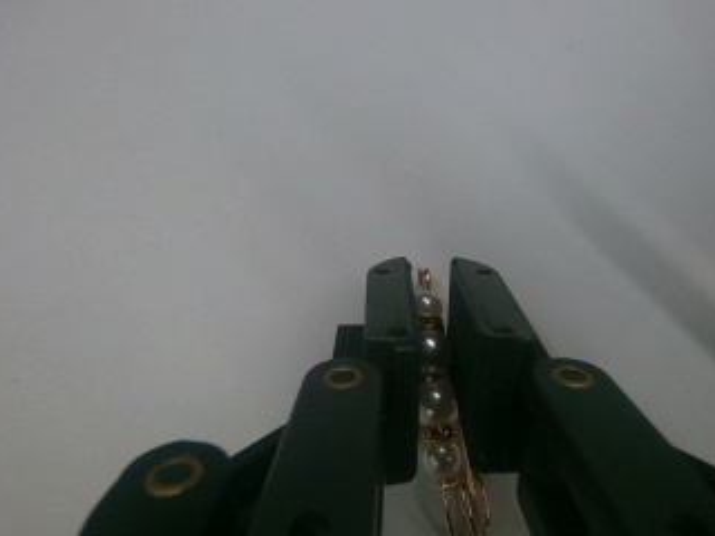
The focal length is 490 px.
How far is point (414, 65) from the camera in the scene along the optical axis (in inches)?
5.80

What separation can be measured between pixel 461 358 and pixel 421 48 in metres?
0.109

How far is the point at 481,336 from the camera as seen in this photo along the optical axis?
0.071 metres

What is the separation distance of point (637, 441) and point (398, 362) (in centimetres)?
3.2

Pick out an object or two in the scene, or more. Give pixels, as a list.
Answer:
- pearl-and-gold bracelet (434, 387)

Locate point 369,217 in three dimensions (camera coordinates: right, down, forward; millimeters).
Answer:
(3, -13, 127)

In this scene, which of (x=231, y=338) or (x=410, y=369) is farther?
(x=231, y=338)

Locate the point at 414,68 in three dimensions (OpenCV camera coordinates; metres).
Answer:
(0.017, -0.061, 0.147)

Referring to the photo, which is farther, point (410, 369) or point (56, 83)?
point (56, 83)

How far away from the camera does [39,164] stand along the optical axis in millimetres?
138

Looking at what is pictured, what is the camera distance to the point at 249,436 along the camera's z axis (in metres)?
0.106

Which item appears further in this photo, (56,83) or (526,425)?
(56,83)

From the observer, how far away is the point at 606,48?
14.8 centimetres

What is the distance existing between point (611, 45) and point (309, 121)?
9.8 cm

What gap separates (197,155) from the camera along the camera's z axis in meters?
0.137

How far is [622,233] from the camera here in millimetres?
122

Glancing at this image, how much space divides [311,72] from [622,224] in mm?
99

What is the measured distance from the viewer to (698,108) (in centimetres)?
13.7
